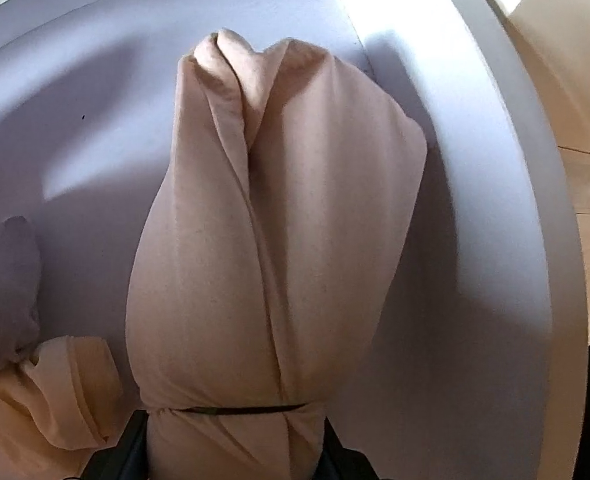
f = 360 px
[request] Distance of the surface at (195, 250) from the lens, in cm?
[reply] I'd say 8.7 cm.
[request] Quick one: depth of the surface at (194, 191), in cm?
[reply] 8.9 cm or so.
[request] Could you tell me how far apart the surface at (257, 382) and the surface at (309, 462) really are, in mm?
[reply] Looks like 29 mm.
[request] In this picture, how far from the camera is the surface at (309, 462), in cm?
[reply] 8.6 cm from the camera.
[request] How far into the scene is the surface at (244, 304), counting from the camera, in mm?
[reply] It's 87 mm away.
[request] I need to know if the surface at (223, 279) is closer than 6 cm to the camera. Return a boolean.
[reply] false
